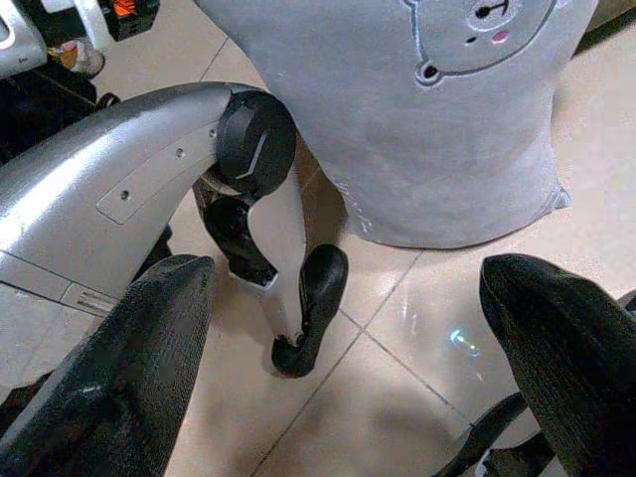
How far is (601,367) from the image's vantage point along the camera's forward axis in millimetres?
61

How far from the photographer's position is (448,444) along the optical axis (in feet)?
1.710

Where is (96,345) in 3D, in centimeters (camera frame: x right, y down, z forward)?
(-3.5, 1.8, 6.5)

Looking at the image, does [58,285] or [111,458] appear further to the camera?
[58,285]

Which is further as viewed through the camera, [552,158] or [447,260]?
[447,260]

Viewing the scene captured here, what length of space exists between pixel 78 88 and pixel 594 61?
1031mm

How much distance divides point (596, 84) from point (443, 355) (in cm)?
40.1

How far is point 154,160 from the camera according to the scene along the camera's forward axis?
0.846ft

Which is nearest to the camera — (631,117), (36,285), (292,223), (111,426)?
(111,426)

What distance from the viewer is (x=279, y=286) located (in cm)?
46.4

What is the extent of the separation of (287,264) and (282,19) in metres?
0.263

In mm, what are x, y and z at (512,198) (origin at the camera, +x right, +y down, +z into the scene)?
(209, -38, 424)

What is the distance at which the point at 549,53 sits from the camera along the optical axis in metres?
0.257

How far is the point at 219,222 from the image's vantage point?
37.6 cm

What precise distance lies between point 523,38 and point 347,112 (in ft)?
0.394

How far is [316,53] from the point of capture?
0.261m

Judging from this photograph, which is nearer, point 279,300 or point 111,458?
point 111,458

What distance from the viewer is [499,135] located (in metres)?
0.312

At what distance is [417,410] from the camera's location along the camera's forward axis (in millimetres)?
547

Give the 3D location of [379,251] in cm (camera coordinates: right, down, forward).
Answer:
(9.7, 2.6, 60.2)

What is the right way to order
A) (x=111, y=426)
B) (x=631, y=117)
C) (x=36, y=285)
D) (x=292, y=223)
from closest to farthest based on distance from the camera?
(x=111, y=426) < (x=36, y=285) < (x=292, y=223) < (x=631, y=117)

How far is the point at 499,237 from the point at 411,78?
0.333 metres

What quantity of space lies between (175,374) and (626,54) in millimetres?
654
